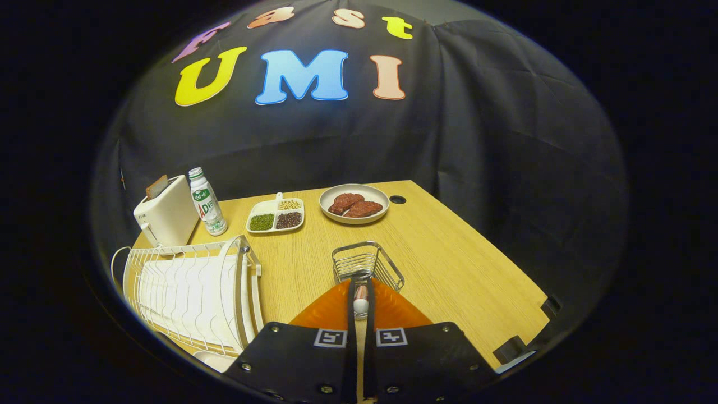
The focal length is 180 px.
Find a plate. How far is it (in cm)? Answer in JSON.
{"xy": [372, 195], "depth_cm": 53.3}
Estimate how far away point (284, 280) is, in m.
0.282
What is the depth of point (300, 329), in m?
0.065
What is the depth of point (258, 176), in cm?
59.4
